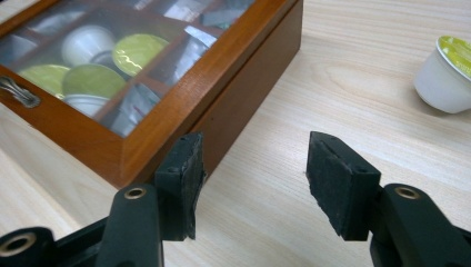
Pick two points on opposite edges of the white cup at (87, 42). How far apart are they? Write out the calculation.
True size ≈ 4.4 cm
Edge pixels: (62, 57), (107, 31)
Size in pixels = √((107 − 62)² + (57 − 31)²) = 52 px
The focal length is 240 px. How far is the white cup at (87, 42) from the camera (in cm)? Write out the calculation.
Depth = focal length × true size / size in pixels = 240 × 4.4 / 52 = 20.3 cm
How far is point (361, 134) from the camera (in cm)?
17.4
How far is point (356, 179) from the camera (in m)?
0.068
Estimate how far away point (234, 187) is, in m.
0.168
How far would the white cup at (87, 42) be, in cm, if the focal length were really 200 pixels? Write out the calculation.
Depth = focal length × true size / size in pixels = 200 × 4.4 / 52 = 16.9 cm
